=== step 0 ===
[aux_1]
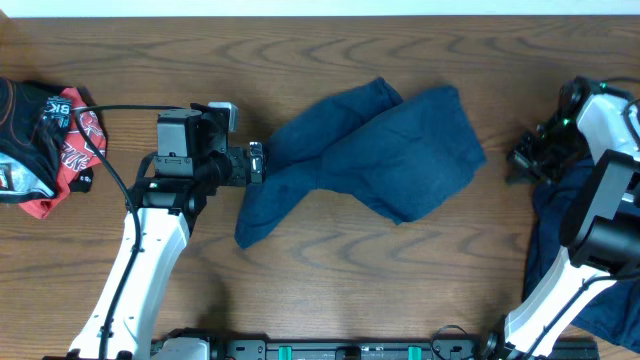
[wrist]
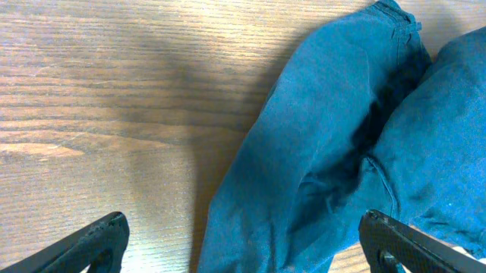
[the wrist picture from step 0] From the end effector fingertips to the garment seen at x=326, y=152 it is 13.9 centimeters.
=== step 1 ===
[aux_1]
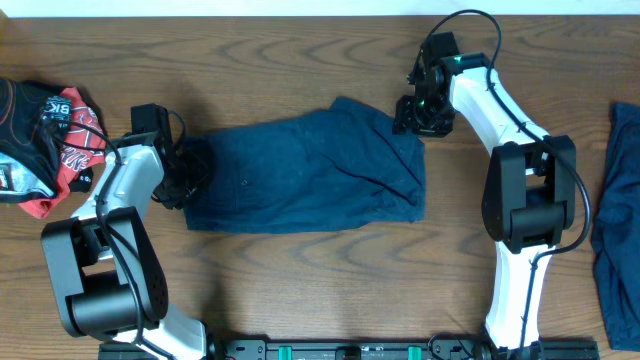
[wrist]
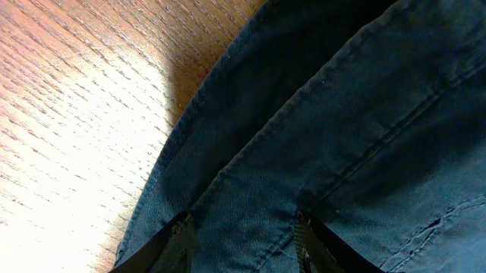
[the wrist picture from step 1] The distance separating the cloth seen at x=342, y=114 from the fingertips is 6.1 centimeters.
